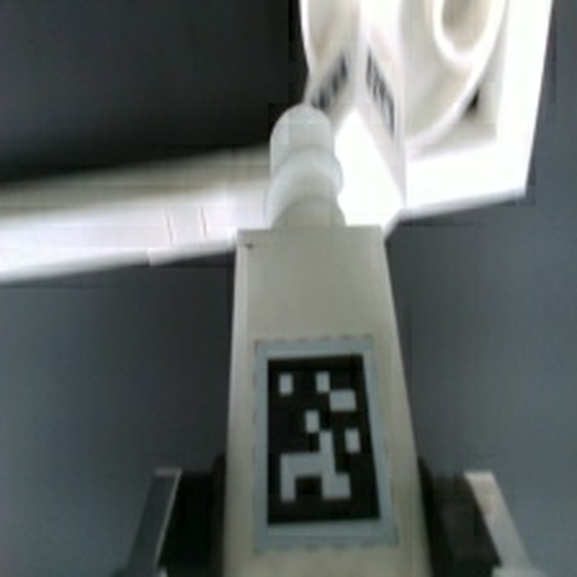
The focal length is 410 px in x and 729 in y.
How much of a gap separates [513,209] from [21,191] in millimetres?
315

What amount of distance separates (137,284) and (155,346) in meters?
0.031

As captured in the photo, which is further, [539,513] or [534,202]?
[539,513]

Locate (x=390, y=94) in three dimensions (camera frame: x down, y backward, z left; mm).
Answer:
(-50, -192, -46)

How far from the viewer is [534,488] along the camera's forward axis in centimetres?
36.1

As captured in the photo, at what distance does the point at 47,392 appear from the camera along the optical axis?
0.310m

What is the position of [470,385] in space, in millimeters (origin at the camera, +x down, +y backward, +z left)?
(45, -319, -139)

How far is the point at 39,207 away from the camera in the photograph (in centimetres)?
24.3

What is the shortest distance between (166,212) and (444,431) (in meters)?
0.239

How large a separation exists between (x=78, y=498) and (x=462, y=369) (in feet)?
1.055

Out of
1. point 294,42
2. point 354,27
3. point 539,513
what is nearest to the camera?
point 354,27

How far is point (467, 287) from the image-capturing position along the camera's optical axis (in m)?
0.290

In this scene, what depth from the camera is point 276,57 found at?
236mm

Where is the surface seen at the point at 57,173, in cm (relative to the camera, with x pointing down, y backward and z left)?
(-3.9, -25.5, 14.6)

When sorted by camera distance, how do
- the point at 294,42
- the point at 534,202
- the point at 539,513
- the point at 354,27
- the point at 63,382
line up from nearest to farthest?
the point at 354,27 < the point at 294,42 < the point at 534,202 < the point at 63,382 < the point at 539,513

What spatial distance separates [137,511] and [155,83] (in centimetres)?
21.9

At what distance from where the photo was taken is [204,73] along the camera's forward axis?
0.783 ft

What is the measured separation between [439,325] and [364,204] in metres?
0.161

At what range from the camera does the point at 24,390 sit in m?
0.309

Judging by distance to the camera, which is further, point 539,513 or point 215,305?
point 539,513

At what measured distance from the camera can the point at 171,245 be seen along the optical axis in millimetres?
240

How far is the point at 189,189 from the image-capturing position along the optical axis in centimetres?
23.4
